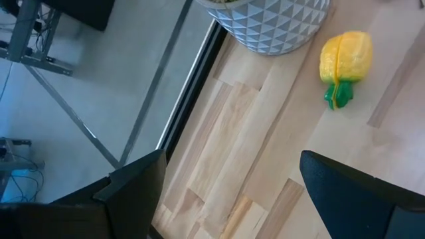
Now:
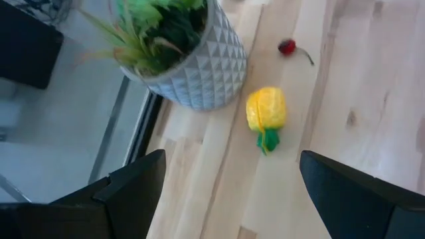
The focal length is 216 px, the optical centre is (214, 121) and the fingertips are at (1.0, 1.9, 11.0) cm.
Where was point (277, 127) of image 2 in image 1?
[356, 79]
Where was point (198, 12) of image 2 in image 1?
out of view
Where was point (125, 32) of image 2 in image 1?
out of view
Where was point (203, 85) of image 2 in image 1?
[278, 22]
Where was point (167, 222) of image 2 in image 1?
[212, 162]
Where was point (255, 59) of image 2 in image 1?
[339, 1]
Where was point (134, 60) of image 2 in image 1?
out of view
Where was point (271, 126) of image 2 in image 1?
[349, 77]
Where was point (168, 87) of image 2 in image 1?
[240, 18]
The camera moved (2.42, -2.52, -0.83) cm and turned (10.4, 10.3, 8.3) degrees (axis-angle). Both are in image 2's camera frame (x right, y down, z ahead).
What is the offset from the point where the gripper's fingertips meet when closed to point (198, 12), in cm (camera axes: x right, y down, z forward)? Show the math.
Match in image 1: out of view, so can't triangulate
Depth ≈ 20.1 cm
Right of the camera = (x - centre x) · depth / focal length = (198 - 214) · 20.1 / 216 = -1.5 cm
Down from the camera = (y - centre y) · depth / focal length = (12 - 121) · 20.1 / 216 = -10.1 cm
From the fingertips = (right, down, depth) - fingertips = (-1.5, -10.1, 20.1) - (1.0, 1.9, 11.0) = (-2.5, -12.0, 9.1) cm
Between the fingers? no
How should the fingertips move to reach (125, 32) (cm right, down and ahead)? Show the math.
Match in image 1: out of view, so can't triangulate
Depth ≈ 19.2 cm
Right of the camera = (x - centre x) · depth / focal length = (125 - 214) · 19.2 / 216 = -7.9 cm
Down from the camera = (y - centre y) · depth / focal length = (32 - 121) · 19.2 / 216 = -7.9 cm
From the fingertips = (right, down, depth) - fingertips = (-7.9, -7.9, 19.2) - (1.0, 1.9, 11.0) = (-8.9, -9.8, 8.2) cm
Between the fingers? no
